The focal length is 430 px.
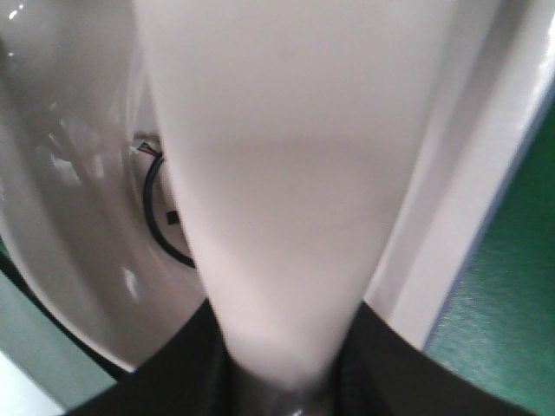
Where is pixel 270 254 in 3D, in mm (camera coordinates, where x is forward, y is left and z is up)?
(75, 1, -11)

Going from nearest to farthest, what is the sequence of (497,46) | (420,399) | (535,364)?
(420,399) < (497,46) < (535,364)

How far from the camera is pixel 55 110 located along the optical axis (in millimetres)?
188

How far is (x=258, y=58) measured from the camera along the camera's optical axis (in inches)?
2.64

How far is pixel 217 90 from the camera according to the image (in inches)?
2.69

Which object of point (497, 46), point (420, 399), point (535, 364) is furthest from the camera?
point (535, 364)

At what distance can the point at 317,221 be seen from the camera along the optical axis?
0.244 ft

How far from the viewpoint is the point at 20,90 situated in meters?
0.172

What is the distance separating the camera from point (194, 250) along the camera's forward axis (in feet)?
0.271

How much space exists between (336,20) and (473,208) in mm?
144

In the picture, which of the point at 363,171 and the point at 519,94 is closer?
the point at 363,171

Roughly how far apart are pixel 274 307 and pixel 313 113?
0.035m

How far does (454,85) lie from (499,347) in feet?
0.399

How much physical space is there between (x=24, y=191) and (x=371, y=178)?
0.138 m

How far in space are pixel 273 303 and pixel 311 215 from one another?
1.8cm

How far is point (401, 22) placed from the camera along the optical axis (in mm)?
68

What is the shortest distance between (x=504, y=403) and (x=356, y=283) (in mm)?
31

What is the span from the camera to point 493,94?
17.2cm

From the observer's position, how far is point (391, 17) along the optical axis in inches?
2.57

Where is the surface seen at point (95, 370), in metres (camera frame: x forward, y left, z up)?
(0.233, 0.098, -0.096)

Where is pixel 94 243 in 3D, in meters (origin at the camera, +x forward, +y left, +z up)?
(0.190, 0.081, -0.022)

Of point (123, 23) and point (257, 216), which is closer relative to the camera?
point (257, 216)

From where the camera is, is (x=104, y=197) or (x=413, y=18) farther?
(x=104, y=197)
